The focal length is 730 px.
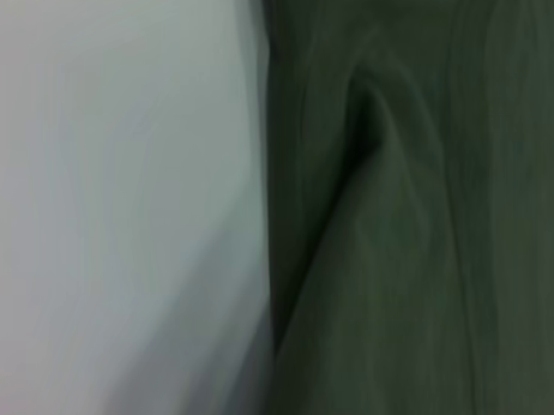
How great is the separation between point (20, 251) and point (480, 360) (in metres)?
0.205

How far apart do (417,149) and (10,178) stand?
17.1 cm

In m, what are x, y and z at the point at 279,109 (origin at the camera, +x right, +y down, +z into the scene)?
(0.001, -0.029, 0.220)

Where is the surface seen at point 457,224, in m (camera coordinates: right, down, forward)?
(0.073, 0.007, 0.299)

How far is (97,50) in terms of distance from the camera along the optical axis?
0.573ft

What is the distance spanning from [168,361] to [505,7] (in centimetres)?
28.2

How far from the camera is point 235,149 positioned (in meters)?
0.207

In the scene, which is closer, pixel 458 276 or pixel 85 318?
pixel 85 318

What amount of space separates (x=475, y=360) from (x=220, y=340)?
0.460ft

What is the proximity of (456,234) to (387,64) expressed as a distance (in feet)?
0.253

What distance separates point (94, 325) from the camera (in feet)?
0.532

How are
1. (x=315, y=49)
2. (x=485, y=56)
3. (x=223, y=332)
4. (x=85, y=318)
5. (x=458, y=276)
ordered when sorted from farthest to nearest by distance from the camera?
(x=485, y=56)
(x=458, y=276)
(x=315, y=49)
(x=223, y=332)
(x=85, y=318)

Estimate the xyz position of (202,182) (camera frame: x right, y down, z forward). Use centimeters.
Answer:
(-2.0, -0.7, 19.5)

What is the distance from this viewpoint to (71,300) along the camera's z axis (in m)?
0.159

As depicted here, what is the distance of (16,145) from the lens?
0.505 ft

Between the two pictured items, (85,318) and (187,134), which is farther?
(187,134)

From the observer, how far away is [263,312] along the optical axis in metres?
0.205

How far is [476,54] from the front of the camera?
0.337 meters

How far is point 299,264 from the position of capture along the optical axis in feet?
0.702

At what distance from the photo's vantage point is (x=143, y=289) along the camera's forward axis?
0.571ft

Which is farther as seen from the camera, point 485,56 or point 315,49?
point 485,56

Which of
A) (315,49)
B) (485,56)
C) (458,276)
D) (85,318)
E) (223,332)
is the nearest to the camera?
(85,318)

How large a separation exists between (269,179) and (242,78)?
0.031m
